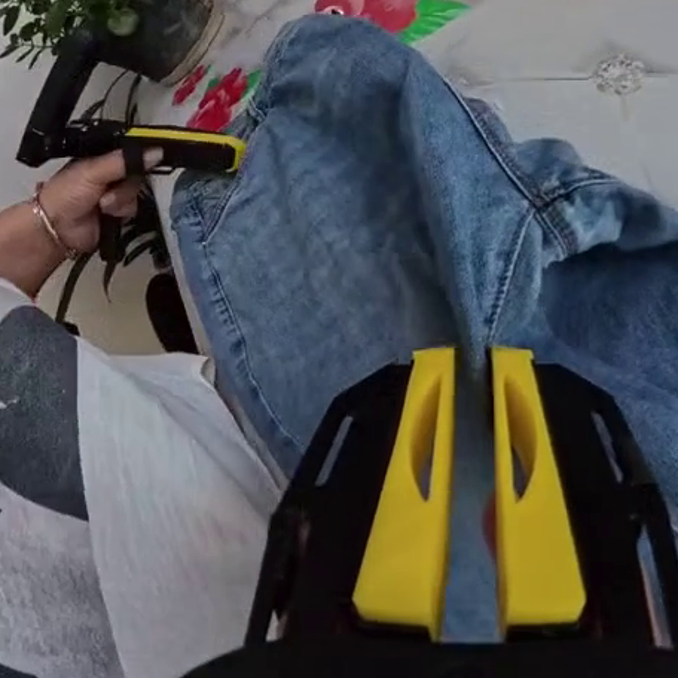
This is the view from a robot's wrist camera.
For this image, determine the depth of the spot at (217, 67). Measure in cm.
about 60 centimetres
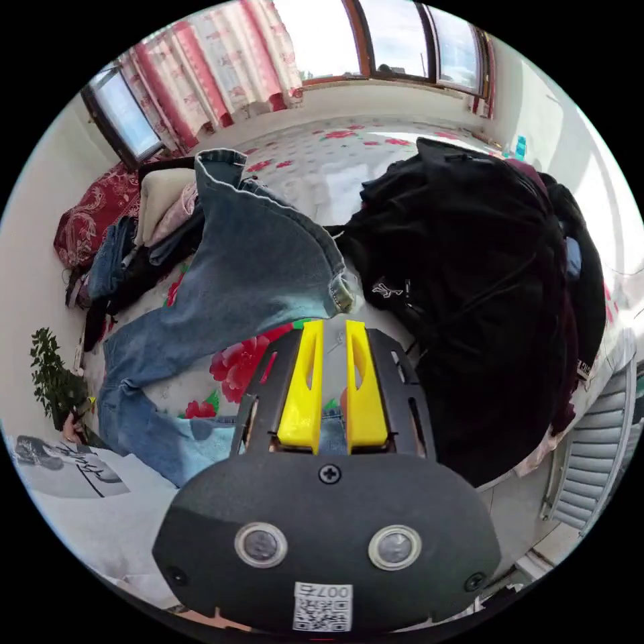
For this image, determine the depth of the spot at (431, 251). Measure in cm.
about 29 centimetres
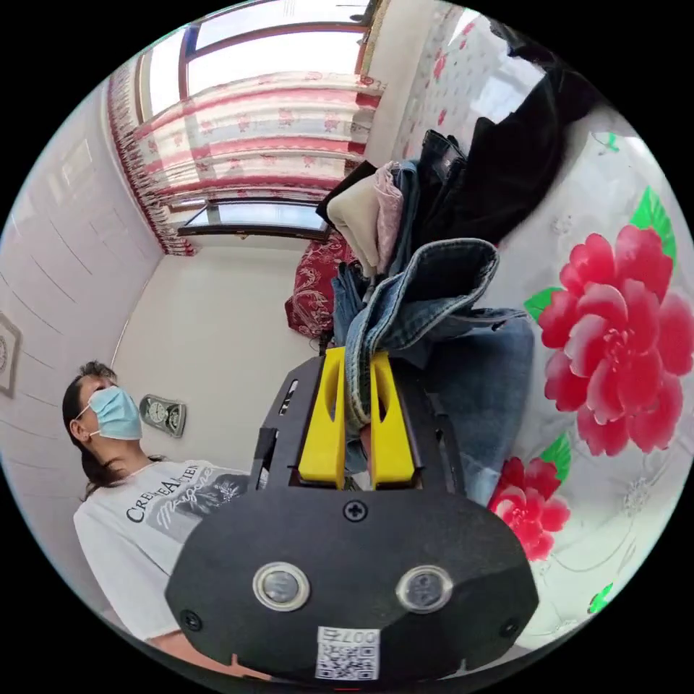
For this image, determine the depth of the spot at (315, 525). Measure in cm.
about 4 centimetres
